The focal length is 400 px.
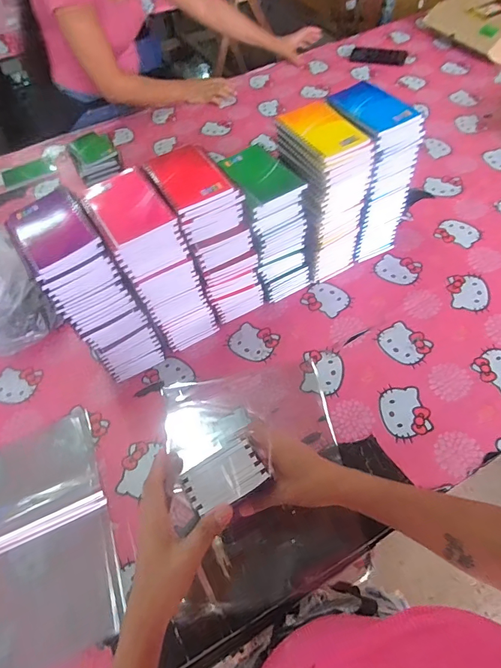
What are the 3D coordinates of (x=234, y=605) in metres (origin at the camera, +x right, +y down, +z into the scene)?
(-0.021, 0.349, 0.508)

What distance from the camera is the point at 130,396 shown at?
66.9cm

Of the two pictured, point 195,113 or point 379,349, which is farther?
point 195,113

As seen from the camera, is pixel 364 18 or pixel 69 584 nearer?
pixel 69 584

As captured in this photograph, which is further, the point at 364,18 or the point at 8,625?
the point at 364,18

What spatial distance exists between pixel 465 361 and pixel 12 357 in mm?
806

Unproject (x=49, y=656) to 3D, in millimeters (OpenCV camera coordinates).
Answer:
(-250, 400, 491)

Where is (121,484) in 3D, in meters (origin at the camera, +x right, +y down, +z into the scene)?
(-0.193, 0.225, 0.592)

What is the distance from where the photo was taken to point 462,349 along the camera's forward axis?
680mm

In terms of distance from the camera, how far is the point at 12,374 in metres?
0.715

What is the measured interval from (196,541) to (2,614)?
0.345 meters

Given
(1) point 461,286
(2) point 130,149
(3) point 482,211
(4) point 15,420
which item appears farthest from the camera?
(2) point 130,149

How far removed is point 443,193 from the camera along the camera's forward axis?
35.57 inches

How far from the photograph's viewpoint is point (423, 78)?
1184mm

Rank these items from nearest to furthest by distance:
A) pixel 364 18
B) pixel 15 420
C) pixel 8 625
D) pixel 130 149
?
pixel 8 625 < pixel 15 420 < pixel 130 149 < pixel 364 18

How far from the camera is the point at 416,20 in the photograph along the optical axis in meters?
1.346

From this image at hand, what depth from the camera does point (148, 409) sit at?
0.654 metres

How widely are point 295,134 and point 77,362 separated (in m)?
0.530

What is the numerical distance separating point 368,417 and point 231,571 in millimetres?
296

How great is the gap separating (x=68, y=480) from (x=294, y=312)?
1.543 feet

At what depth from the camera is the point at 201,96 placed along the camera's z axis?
1.176 metres

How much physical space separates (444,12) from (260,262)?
49.01 inches

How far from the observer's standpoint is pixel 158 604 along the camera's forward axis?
1.207ft
